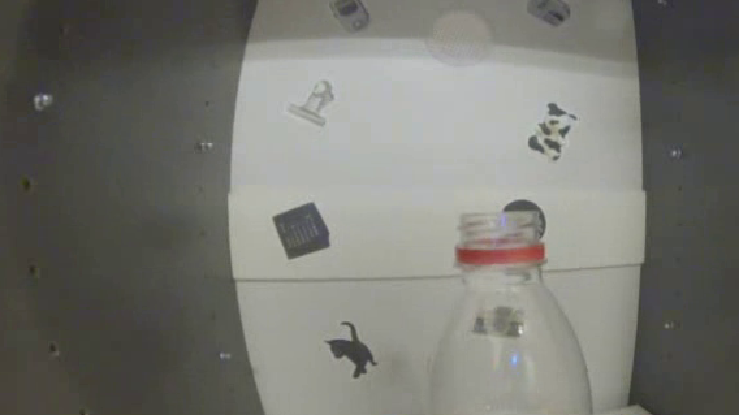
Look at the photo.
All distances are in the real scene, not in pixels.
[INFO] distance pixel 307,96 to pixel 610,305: 336 mm
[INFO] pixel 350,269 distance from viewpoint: 326 mm
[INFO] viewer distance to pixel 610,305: 319 mm
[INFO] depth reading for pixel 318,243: 327 mm
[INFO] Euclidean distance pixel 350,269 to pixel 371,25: 230 mm
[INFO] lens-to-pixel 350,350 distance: 328 mm
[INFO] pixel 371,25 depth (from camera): 329 mm
